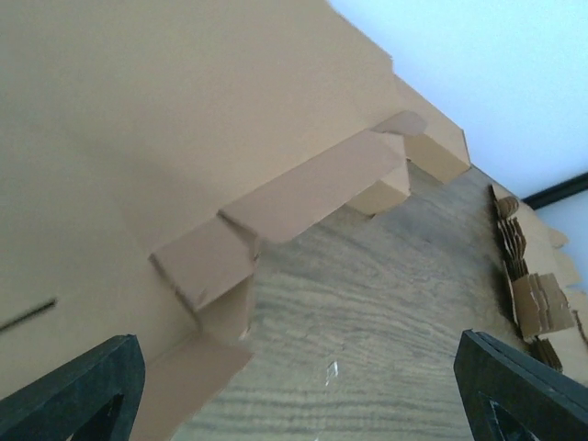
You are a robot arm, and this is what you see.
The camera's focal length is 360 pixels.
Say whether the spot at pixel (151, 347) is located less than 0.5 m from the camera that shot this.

Yep

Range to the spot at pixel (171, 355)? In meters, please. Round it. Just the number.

0.24

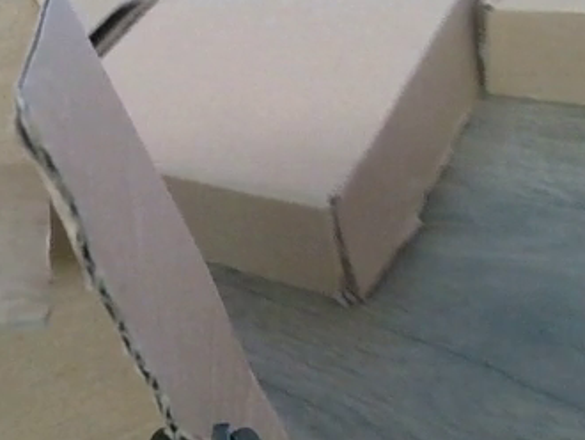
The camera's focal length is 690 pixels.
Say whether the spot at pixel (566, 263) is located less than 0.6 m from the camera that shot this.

Yep

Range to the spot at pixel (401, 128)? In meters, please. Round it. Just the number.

0.31

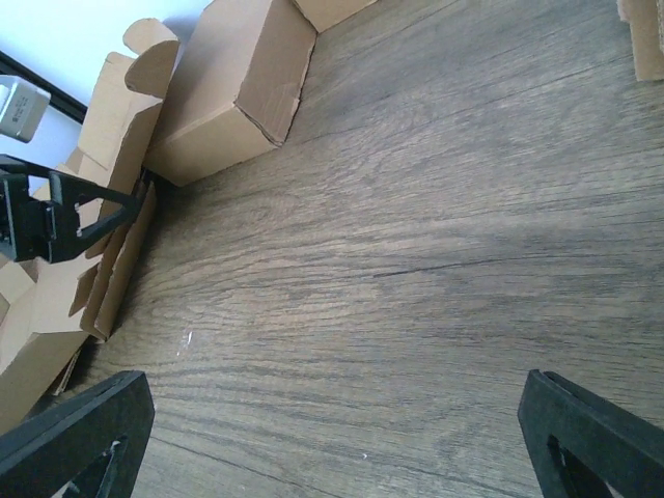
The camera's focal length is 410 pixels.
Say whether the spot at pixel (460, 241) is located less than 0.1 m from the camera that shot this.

Nope

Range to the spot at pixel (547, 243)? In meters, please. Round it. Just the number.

0.20

